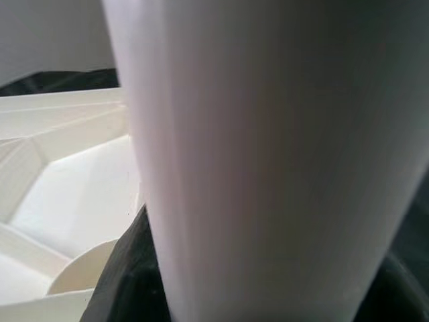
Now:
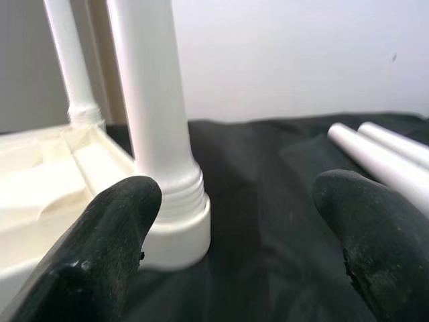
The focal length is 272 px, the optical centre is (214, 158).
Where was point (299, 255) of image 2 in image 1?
hidden
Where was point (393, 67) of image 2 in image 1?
out of view
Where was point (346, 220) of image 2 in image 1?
on the gripper
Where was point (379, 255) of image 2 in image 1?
on the gripper
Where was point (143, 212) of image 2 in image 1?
on the gripper
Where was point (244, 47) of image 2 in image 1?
out of view
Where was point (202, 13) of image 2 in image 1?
out of view
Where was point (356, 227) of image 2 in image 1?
on the gripper
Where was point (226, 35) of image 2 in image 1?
out of view
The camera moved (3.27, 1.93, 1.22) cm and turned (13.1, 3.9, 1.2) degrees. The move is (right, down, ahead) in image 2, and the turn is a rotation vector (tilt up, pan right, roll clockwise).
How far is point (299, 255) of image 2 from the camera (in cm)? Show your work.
Same point in image 1: hidden, so can't triangulate
Depth by eye ≈ 20.5 cm
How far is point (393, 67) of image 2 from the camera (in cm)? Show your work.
Same point in image 1: out of view, so can't triangulate
Depth by eye ≈ 45.9 cm
